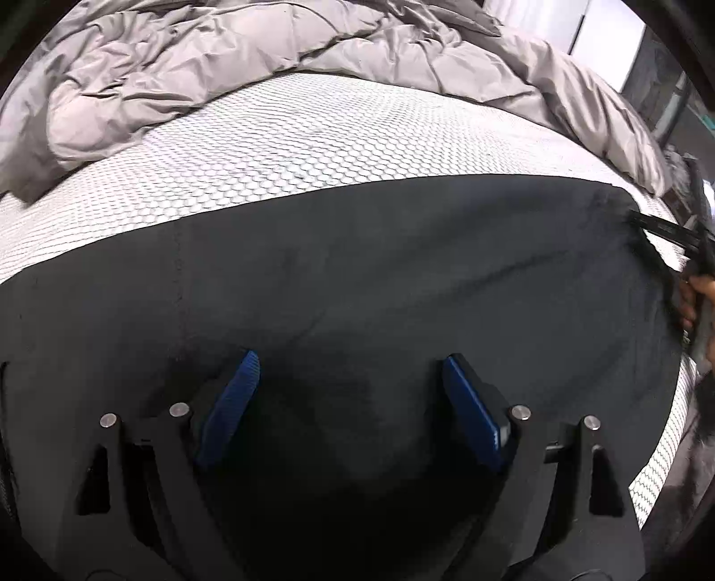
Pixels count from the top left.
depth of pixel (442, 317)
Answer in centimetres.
13.7 centimetres
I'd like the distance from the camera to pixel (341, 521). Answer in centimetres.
8.2 centimetres
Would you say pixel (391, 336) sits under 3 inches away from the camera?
No
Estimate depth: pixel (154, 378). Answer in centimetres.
10.4 centimetres
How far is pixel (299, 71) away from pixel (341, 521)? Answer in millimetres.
526 millimetres
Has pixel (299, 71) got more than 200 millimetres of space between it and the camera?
Yes
